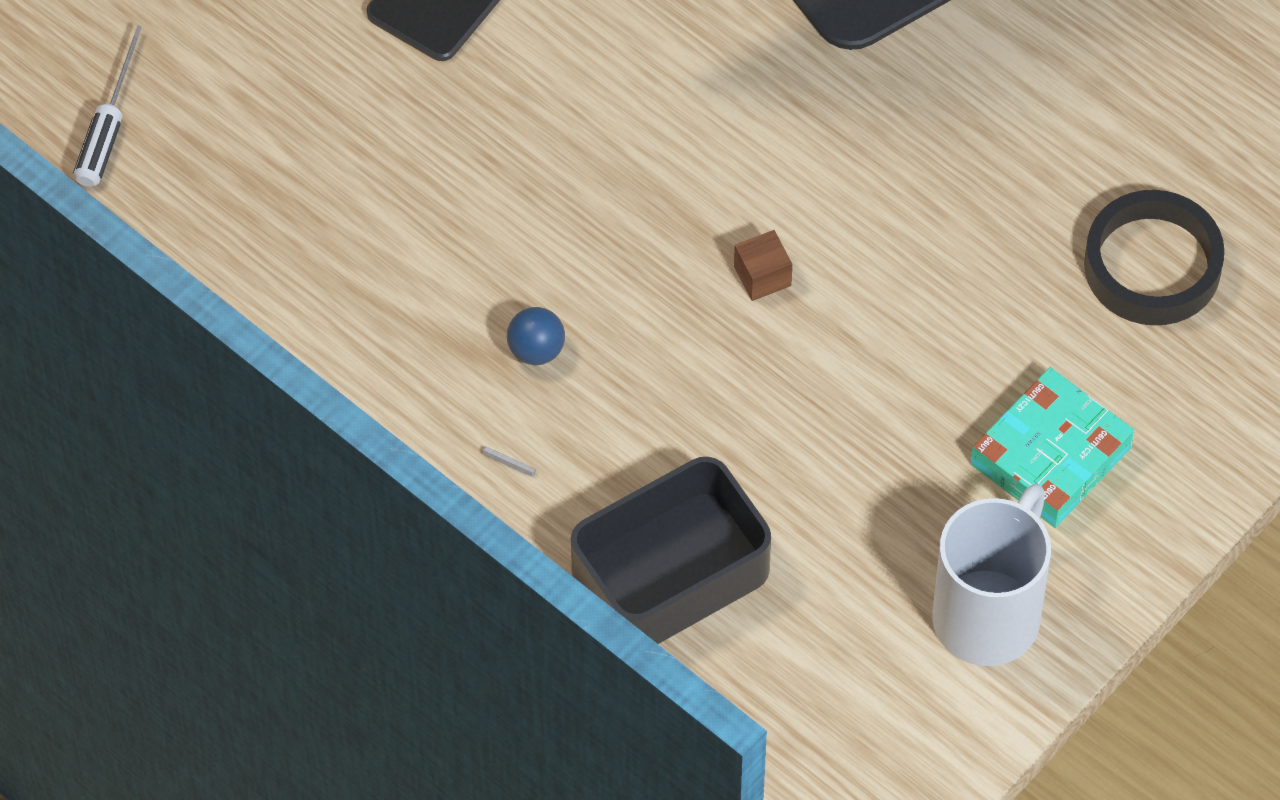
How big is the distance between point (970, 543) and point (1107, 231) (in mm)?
284

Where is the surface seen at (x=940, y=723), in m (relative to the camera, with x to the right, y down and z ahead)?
(0.197, 0.212, 3.260)

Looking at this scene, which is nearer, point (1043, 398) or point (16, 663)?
point (1043, 398)

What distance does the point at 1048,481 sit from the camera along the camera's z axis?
3315 mm

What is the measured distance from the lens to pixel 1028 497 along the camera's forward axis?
3240 mm

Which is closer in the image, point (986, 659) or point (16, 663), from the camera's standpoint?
point (986, 659)

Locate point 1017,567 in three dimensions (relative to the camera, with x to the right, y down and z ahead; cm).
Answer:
(25.0, 11.1, 329.0)

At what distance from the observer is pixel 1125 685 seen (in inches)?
155.00

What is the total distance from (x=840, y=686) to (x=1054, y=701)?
141 mm

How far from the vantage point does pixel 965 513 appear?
3.225 m

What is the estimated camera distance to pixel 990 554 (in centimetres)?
328.8

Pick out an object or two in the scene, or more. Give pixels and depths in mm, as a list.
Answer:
- ball (535, 336): 3359 mm
- screwdriver (102, 133): 3457 mm

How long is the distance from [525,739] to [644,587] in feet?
1.388

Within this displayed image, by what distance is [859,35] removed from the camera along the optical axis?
3.507 m

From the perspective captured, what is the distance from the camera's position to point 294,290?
341.9 centimetres

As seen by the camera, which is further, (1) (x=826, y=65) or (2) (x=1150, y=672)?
(2) (x=1150, y=672)

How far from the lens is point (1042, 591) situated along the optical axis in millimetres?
3226
